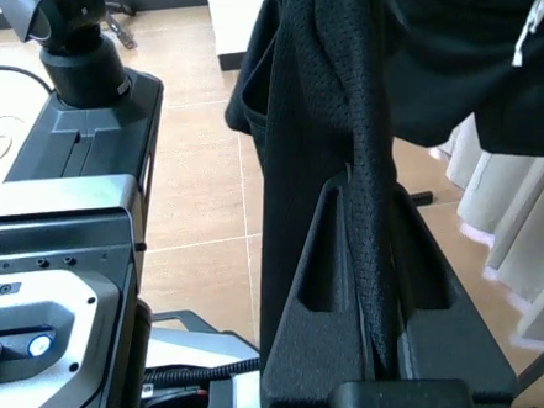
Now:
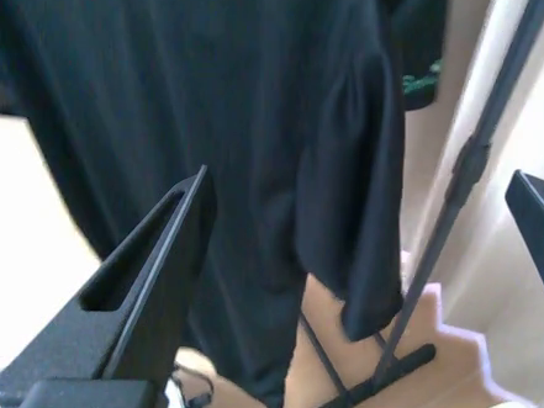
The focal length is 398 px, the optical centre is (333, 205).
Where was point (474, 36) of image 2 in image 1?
out of view
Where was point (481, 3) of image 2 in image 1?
out of view
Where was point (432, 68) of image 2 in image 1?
out of view
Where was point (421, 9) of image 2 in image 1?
out of view
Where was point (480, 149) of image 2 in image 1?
out of view
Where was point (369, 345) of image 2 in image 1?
hidden
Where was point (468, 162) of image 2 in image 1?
out of view
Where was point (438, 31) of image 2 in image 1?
out of view
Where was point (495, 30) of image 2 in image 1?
out of view
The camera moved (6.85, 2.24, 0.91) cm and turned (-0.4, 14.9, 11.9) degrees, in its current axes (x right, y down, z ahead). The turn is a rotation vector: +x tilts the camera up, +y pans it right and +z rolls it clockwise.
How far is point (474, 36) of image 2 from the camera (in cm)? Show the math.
Same point in image 1: out of view, so can't triangulate
Estimated depth ≈ 70.1 cm
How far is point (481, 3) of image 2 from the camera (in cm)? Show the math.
Same point in image 1: out of view, so can't triangulate
Estimated depth ≈ 65.4 cm
